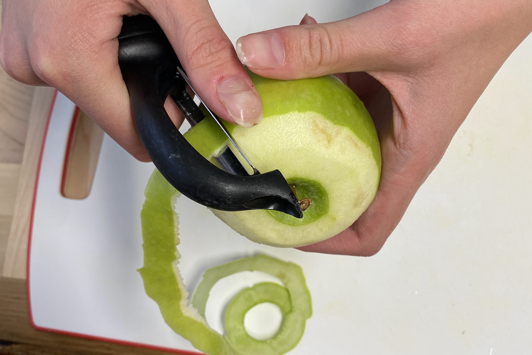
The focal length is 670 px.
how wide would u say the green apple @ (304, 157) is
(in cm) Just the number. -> 7.9
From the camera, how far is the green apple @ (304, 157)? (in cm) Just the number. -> 27.6
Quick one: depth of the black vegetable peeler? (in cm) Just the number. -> 24.4
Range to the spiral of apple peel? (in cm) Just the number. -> 38.1
